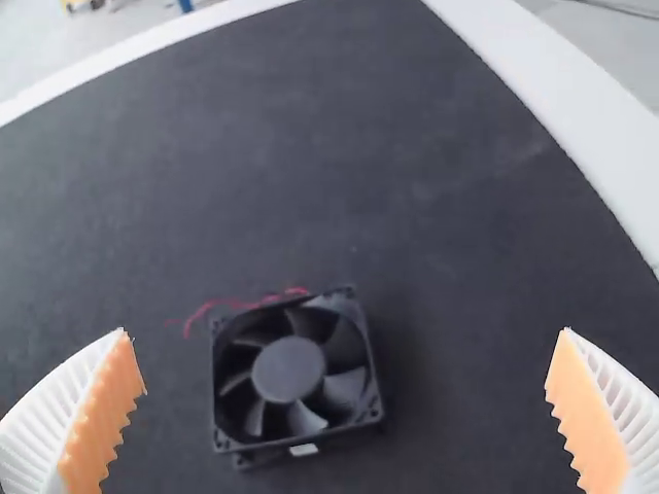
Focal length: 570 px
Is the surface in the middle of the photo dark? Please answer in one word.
Yes
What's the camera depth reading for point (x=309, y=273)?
Approx. 0.398 m
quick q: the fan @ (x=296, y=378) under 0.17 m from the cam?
No
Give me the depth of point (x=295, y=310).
Approx. 0.337 m
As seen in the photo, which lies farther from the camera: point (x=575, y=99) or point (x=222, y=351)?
Point (x=575, y=99)
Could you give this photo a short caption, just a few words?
Cooling fan between two gripper fingers
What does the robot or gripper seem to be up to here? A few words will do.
Reaching to pick up a fan
